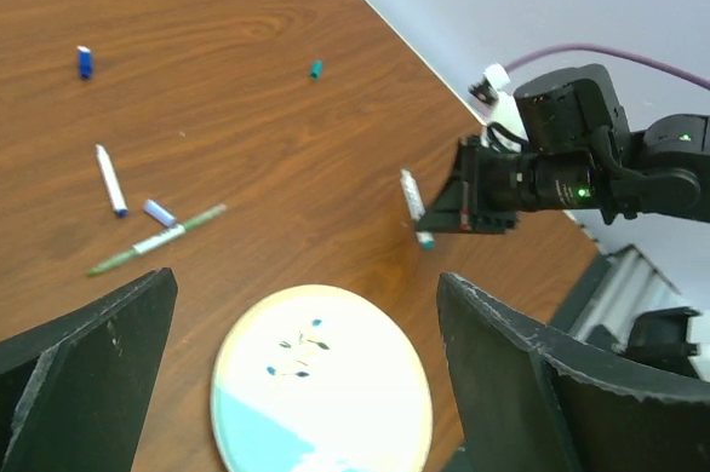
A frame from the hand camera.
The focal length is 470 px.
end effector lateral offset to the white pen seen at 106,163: 21.1 centimeters left
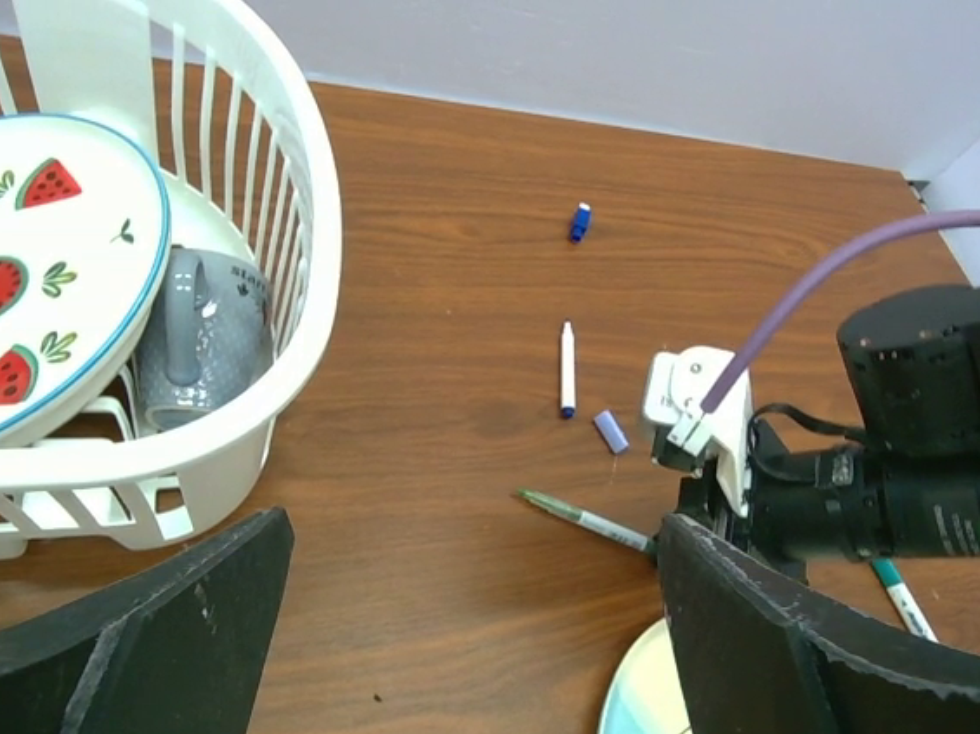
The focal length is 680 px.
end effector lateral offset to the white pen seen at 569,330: 5.7 centimeters right
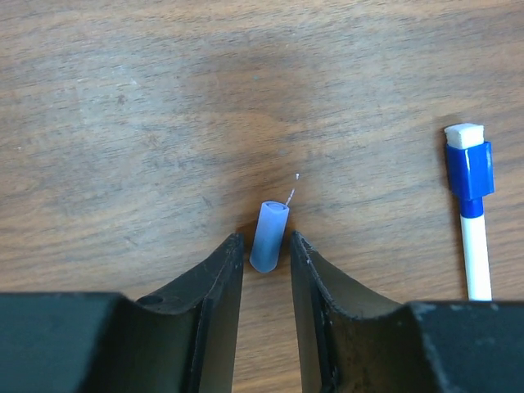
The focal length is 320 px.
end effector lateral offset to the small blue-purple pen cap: 0.4 centimeters right
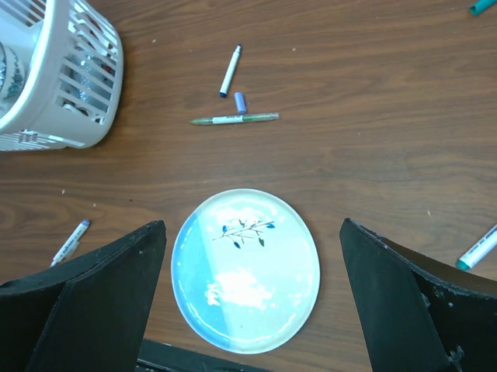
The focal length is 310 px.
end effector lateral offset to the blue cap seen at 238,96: 2.2 centimeters left
